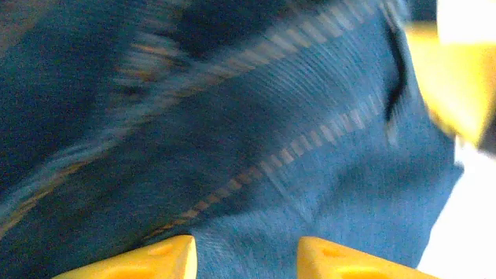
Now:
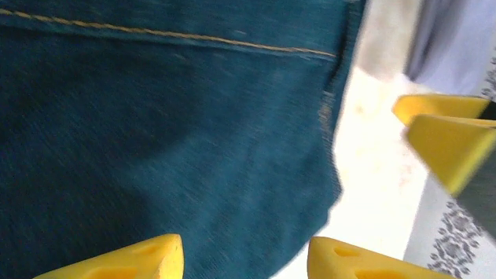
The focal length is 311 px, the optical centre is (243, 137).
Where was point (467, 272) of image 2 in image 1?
out of view
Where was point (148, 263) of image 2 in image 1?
on the gripper
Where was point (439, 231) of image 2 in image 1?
out of view
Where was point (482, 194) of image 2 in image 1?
out of view
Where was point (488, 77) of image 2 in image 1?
out of view
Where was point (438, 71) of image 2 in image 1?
out of view
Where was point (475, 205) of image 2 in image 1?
out of view
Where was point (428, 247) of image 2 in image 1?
out of view
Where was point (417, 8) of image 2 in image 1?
out of view
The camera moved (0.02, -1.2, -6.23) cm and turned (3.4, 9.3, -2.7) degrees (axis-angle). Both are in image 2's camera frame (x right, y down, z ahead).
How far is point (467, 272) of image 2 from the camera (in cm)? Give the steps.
Same point in image 1: out of view, so can't triangulate
Estimated depth ≈ 61.4 cm
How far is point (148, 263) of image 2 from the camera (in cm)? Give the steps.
Same point in image 1: it moves with the camera, so can't triangulate
Estimated depth ≈ 7.2 cm
